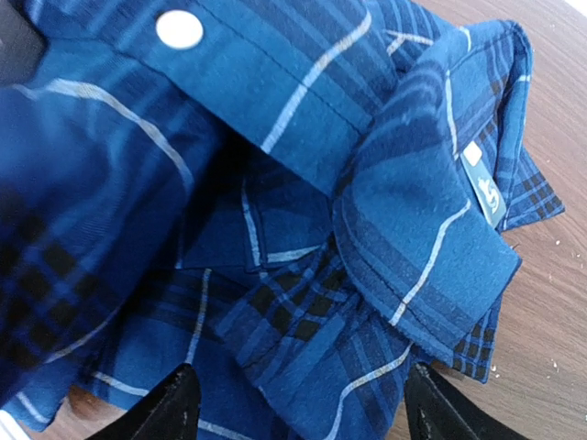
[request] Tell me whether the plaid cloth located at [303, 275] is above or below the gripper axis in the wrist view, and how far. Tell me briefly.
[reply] That's 0.013 m up, gripper frame.
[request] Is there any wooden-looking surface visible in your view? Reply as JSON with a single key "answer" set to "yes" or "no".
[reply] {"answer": "yes"}
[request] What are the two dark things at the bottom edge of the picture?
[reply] Your gripper's fingertips
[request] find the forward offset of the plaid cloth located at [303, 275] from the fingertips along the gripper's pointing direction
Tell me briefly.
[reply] That'd be 0.046 m.
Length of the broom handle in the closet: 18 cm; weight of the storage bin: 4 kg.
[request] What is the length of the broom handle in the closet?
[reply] 18 cm
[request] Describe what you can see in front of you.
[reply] A crumpled piece of blue plaid fabric with black and pale stripes fills most of the view, lying on a brown wood-grain surface. A small pale label is visible on the fabric towards the right, and a white round spot is near the top left. Two dark gripper fingertips show at the bottom edge.
